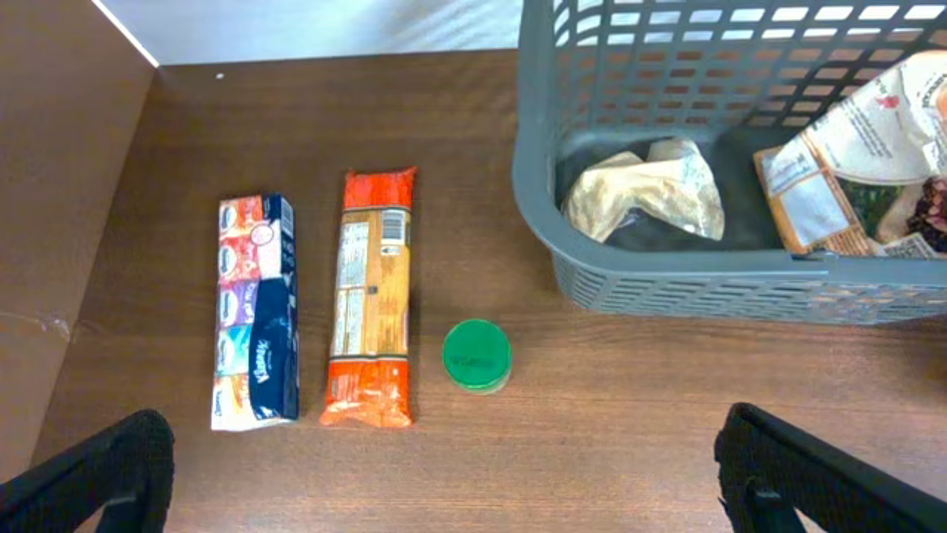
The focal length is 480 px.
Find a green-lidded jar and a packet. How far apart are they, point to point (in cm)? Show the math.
Green-lidded jar: at (478, 350), depth ≈ 45.6 cm
Packet: at (366, 391), depth ≈ 50.7 cm
Difference across the image ≈ 13.0 cm
Depth difference = 50.7 − 45.6 = 5.1 cm
Distance = √(difference across the image² + depth difference²) = √(13.0² + 5.1²) = 14.0 cm
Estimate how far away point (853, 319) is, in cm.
45.1
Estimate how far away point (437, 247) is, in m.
0.59
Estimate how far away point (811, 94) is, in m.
0.50
